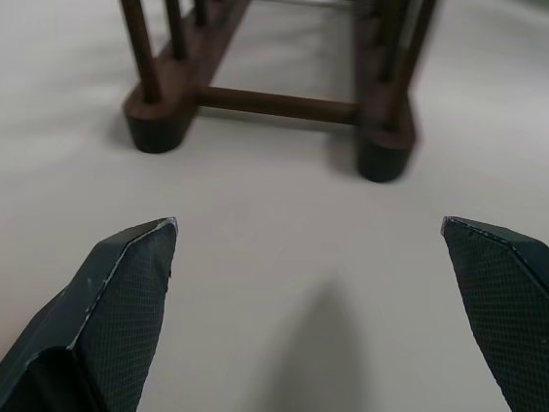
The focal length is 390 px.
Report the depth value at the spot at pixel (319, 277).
149 millimeters
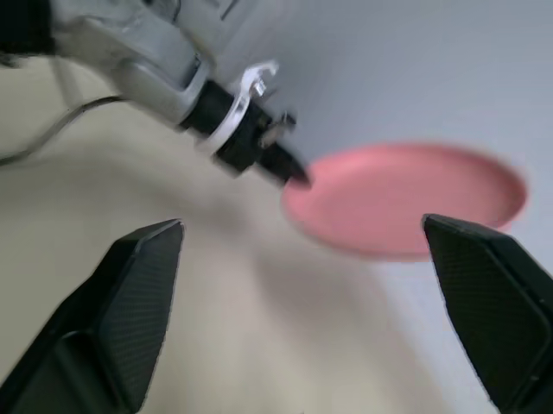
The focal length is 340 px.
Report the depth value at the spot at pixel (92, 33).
230 millimeters
